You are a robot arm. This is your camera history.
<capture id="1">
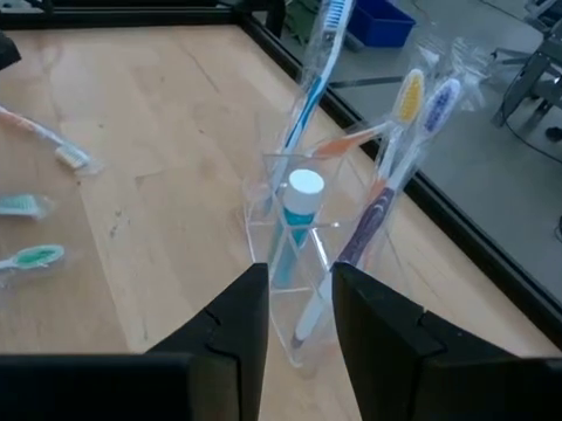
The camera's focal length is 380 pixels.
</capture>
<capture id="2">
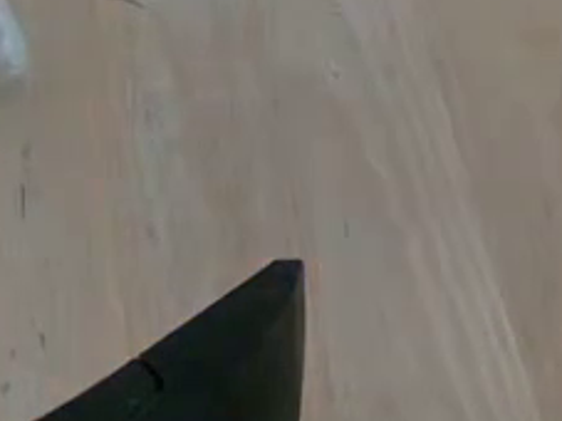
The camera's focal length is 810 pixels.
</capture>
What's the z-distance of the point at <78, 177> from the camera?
around 22.2 centimetres
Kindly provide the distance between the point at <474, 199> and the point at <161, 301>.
around 8.4 centimetres
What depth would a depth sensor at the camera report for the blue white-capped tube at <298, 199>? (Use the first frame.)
around 23.3 centimetres
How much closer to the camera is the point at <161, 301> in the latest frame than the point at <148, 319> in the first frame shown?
4.4 centimetres
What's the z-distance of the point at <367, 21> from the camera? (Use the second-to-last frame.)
around 273.8 centimetres
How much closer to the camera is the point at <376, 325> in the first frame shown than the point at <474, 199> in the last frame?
13.2 centimetres
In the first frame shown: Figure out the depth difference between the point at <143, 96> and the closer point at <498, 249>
around 7.7 centimetres
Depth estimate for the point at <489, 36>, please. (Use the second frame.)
around 22.3 centimetres
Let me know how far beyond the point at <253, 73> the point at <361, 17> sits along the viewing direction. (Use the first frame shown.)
around 225.1 centimetres
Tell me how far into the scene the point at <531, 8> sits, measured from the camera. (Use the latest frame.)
around 22.4 centimetres
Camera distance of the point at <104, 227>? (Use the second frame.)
around 21.5 centimetres
